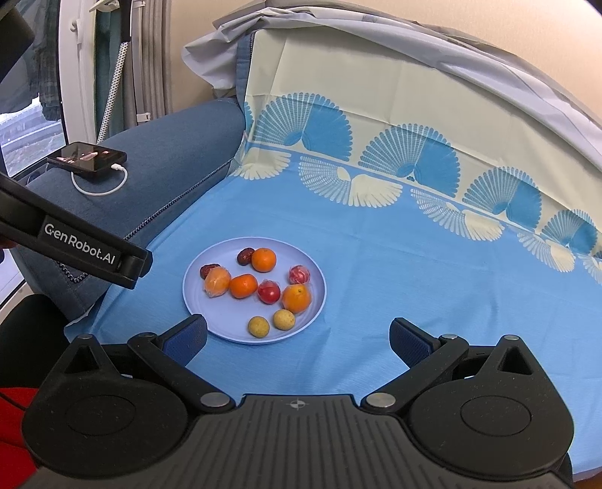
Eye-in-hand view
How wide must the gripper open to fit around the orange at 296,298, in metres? 0.039
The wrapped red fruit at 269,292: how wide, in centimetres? 3.2
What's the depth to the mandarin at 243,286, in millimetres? 368
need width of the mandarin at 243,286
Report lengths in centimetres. 4.1
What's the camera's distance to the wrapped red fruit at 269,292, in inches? 14.6
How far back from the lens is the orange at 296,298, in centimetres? 36.1
